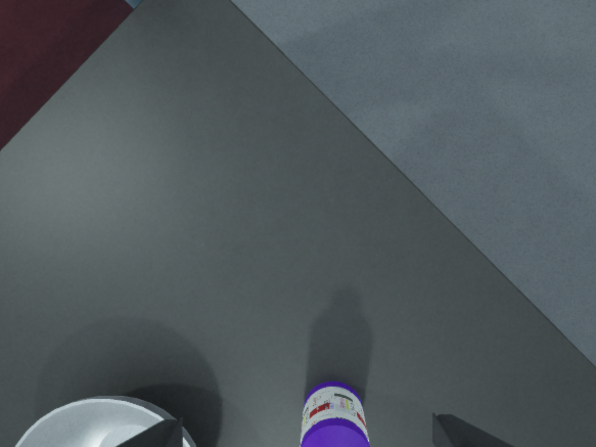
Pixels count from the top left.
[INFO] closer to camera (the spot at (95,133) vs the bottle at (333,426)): The bottle at (333,426).
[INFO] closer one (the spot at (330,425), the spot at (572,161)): The spot at (330,425).
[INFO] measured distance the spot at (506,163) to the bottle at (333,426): 120 centimetres.
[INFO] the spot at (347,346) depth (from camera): 52 centimetres.
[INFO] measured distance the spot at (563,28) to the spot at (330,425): 141 centimetres.
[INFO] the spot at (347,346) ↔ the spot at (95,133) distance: 35 centimetres.
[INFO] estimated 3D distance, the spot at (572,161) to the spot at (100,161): 134 centimetres.
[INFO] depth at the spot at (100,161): 52 centimetres.
